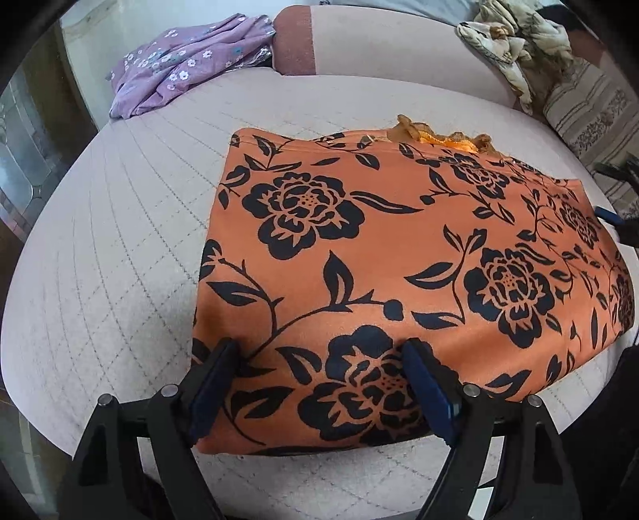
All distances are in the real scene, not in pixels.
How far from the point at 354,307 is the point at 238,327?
59 millimetres

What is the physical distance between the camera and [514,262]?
133 mm

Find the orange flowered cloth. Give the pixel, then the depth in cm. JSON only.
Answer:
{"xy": [399, 248], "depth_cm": 14.1}

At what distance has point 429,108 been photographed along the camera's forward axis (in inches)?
13.18

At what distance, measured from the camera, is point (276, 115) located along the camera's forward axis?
0.961 ft

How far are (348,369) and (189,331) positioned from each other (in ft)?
0.332

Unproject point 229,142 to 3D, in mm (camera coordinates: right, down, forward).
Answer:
(-108, -158, 254)

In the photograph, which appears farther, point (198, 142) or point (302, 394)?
point (198, 142)

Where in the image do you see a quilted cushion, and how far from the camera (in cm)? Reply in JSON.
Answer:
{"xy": [120, 248], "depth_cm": 17.6}

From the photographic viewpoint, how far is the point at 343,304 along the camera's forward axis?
0.124 m

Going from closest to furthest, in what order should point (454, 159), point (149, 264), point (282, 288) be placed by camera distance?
point (282, 288), point (149, 264), point (454, 159)

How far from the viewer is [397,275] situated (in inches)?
5.18

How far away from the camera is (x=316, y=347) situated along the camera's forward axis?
114 millimetres

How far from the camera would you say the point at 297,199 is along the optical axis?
0.162 m

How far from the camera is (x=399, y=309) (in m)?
0.123

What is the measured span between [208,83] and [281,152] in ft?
1.476

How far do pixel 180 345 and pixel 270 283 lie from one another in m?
0.074

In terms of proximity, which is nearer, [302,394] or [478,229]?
[302,394]

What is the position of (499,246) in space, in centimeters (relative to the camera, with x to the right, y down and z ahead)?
(12.8, -2.0, 14.1)
